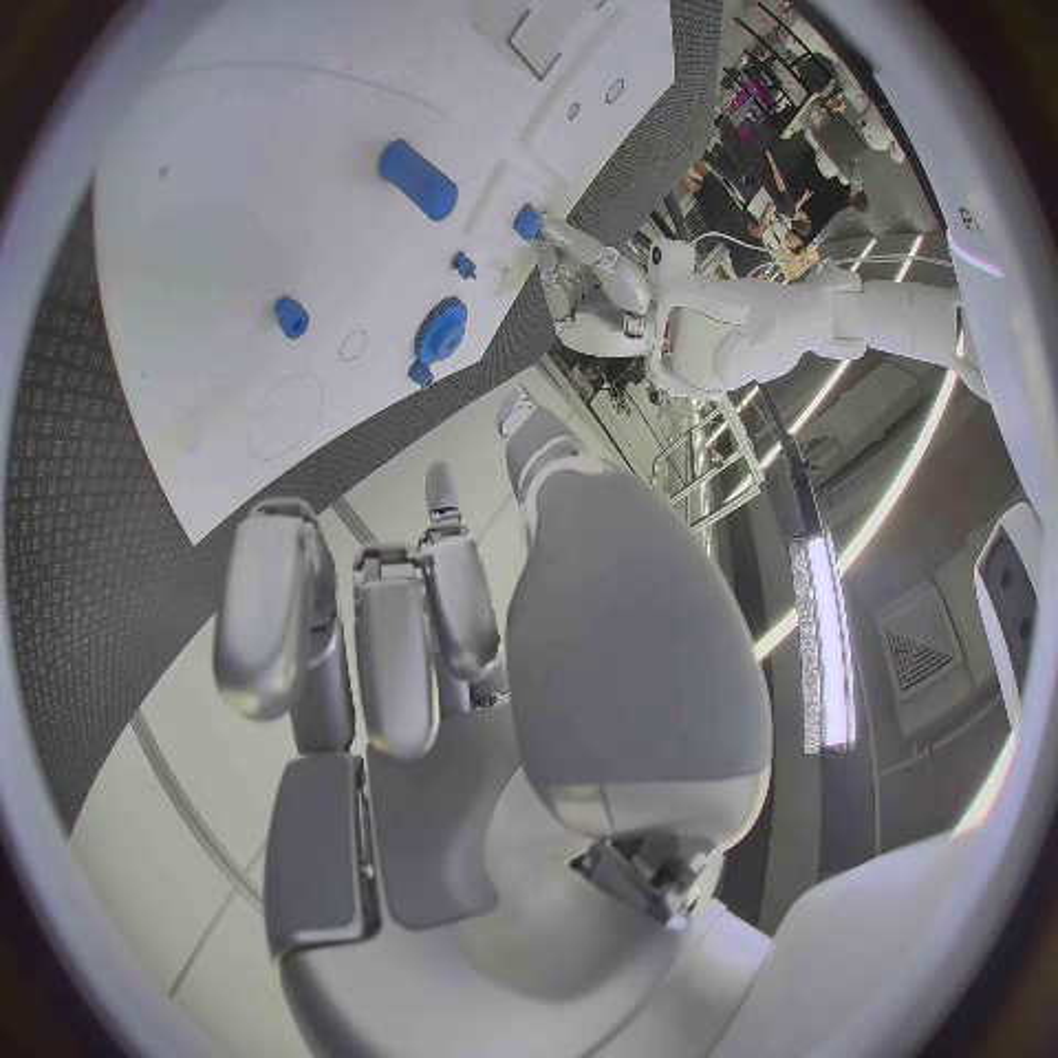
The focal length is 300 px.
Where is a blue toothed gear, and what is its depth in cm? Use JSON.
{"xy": [439, 336], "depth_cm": 25.2}
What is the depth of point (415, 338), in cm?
24.7
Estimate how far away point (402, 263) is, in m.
0.163
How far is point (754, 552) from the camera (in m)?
2.308
